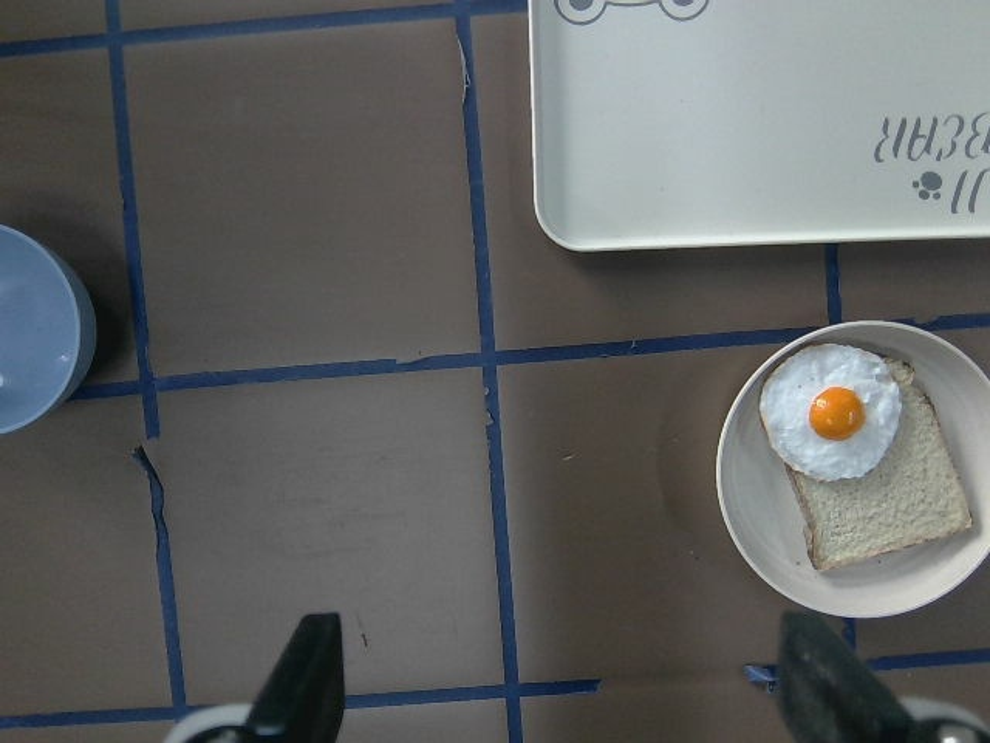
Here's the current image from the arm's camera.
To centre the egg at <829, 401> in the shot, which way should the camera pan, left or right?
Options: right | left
right
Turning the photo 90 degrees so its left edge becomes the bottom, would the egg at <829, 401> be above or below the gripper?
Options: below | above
above
